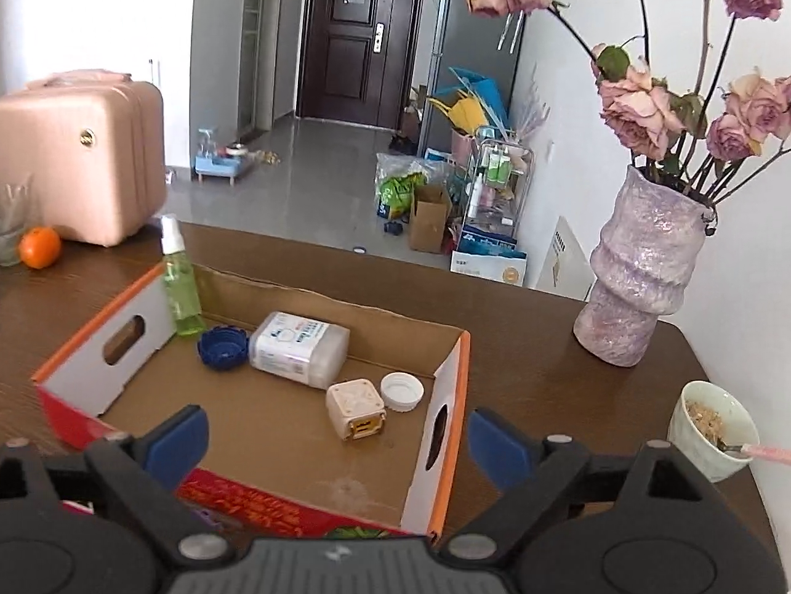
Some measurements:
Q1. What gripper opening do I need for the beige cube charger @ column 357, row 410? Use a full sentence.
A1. Edge to edge, the beige cube charger @ column 357, row 410 spans 5.0 cm.

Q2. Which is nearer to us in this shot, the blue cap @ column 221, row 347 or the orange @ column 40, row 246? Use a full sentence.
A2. Out of the blue cap @ column 221, row 347 and the orange @ column 40, row 246, closest to the camera is the blue cap.

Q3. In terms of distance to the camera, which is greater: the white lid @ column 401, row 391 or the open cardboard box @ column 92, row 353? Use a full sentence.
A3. When the white lid @ column 401, row 391 and the open cardboard box @ column 92, row 353 are compared by camera distance, the farther is the white lid.

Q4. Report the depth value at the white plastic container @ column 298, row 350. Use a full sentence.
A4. The camera is separated from the white plastic container @ column 298, row 350 by 42.7 cm.

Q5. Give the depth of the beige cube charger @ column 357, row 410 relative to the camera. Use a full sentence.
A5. Relative to the camera, the beige cube charger @ column 357, row 410 sits at a depth of 38.6 cm.

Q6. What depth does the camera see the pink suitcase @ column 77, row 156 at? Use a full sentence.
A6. In this image, the depth of the pink suitcase @ column 77, row 156 is roughly 53.3 cm.

